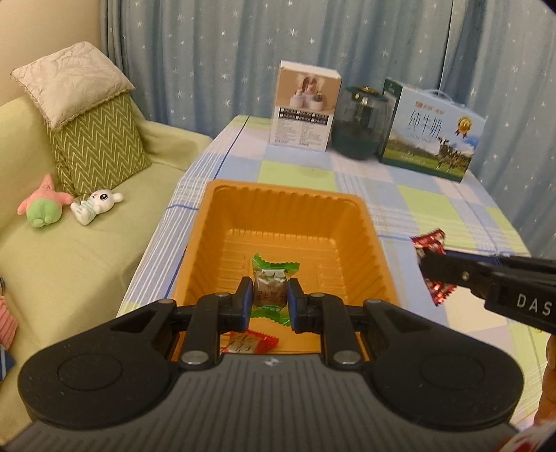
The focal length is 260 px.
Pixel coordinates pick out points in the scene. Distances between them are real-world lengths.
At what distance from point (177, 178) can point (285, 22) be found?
2.440ft

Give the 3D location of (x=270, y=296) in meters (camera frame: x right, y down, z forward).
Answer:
(0.000, 0.043, 0.143)

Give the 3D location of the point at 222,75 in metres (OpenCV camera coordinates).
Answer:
(-0.192, -0.569, 0.901)

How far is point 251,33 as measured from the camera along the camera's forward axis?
770mm

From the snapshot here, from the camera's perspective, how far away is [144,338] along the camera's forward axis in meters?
0.06

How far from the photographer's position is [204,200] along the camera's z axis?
0.31 meters

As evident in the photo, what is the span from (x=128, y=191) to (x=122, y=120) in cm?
30.9

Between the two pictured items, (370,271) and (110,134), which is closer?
(370,271)

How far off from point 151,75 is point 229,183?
1089 mm

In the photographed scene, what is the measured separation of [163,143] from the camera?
3.430 ft

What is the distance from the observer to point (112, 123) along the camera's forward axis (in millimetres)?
858

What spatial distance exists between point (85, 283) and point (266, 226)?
2.003 ft

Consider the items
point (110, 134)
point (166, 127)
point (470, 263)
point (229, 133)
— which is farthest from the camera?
point (166, 127)

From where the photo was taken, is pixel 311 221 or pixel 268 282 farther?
pixel 311 221

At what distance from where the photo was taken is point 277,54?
2.584ft

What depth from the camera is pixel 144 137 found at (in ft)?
3.46

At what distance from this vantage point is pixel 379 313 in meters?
0.08

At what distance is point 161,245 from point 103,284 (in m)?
0.48

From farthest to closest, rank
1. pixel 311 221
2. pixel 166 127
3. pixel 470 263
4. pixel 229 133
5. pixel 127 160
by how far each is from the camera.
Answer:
pixel 166 127
pixel 127 160
pixel 229 133
pixel 311 221
pixel 470 263

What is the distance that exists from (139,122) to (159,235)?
960 mm

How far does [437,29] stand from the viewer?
0.47 metres

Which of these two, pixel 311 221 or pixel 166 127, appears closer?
pixel 311 221

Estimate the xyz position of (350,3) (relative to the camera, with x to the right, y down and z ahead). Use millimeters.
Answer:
(247, -681, 574)
